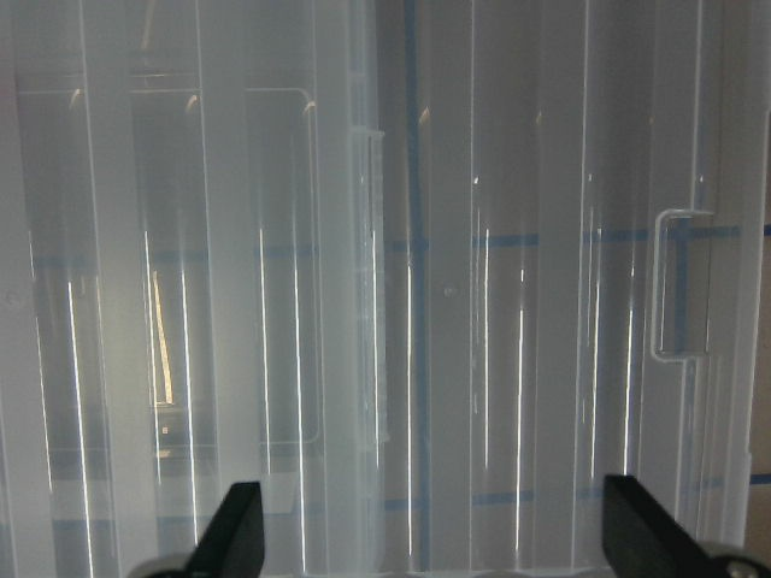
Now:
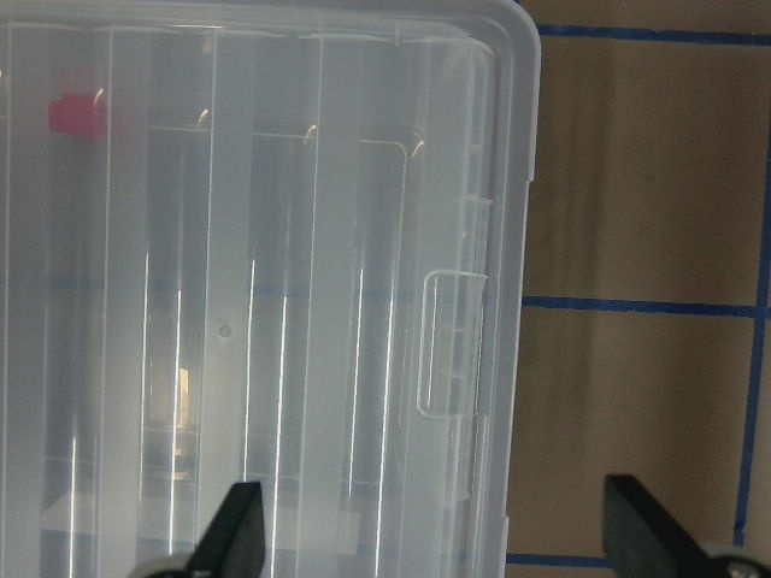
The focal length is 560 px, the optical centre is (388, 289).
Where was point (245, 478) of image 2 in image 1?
[159, 451]
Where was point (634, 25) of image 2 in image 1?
out of view
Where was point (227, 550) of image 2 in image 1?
on the gripper
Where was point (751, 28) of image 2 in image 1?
out of view
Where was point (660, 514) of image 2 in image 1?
on the gripper
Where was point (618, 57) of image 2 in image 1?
out of view
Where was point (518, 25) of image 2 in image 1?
out of view
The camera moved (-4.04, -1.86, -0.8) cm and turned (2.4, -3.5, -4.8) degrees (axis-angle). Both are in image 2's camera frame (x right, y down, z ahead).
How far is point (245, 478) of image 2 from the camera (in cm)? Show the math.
In image 1: (159, 451)
Lens distortion: small
With the camera's turn undone = (159, 451) rotated by (-2.4, 3.5, 4.8) degrees = (182, 454)
Shift in x = 182 - 245 = -63 px
Pixels from centre = 182 - 388 = -206 px
Depth = (focal length * move right - pixels from centre * move ahead) / shift = (560 * (-4.04) - (-206) * (-0.8)) / (-63) = (-2262.4 - 164.8) / (-63) = -2427.2 / (-63) = 38.5 cm
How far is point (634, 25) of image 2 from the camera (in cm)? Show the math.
In image 1: out of view, so can't triangulate
Estimated depth: about 48.5 cm
